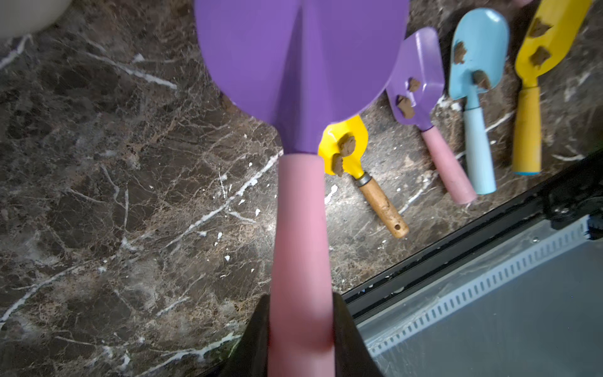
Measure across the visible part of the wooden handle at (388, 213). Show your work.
Physical size ≈ 7.9 cm
Endpoints: (365, 183), (404, 235)
Apparent size = √((404 − 365)² + (235 − 183)²) = 65 px
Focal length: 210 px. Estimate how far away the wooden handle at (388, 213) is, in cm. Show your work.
Distance = focal length × physical size ÷ apparent size = 210 × 7.9 ÷ 65 = 25.5 cm
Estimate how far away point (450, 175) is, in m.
0.262
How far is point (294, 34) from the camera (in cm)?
7.3
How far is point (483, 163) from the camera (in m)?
0.263
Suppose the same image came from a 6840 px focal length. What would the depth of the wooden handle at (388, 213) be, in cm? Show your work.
Distance = focal length × physical size ÷ apparent size = 6840 × 7.9 ÷ 65 = 831.3 cm
